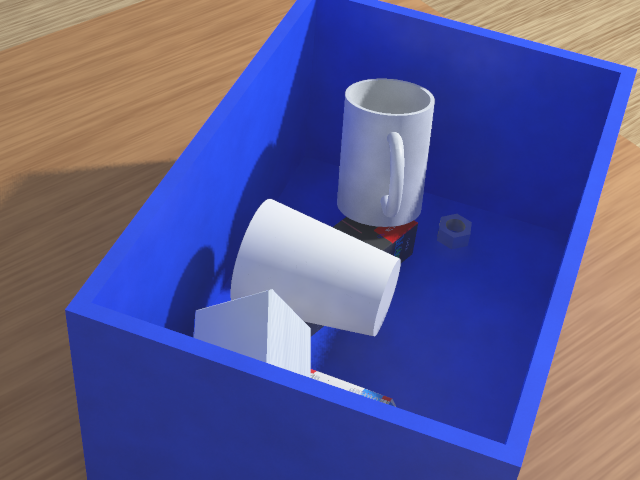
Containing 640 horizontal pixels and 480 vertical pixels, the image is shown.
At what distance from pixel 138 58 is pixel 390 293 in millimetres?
430

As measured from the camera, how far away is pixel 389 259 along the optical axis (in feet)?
2.47

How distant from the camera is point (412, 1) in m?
1.18

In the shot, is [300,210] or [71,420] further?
[300,210]

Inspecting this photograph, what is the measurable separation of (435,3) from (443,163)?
1.48 metres

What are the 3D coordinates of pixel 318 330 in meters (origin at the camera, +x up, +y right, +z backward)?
(-0.068, -0.001, -0.838)

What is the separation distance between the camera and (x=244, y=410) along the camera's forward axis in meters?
0.62

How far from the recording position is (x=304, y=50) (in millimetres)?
882

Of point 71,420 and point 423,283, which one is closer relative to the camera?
point 71,420

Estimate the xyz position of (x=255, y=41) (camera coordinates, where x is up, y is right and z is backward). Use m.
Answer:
(0.198, -0.064, -1.110)

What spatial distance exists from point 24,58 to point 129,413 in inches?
20.28

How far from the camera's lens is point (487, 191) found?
93.6 cm

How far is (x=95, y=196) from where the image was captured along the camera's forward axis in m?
0.93

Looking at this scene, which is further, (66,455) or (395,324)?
(395,324)

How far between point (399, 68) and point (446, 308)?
7.65 inches

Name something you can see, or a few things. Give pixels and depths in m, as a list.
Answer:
- mug (384, 151): 0.823 m

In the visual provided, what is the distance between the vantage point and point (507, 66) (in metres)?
0.85

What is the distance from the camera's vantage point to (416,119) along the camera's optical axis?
2.676 feet
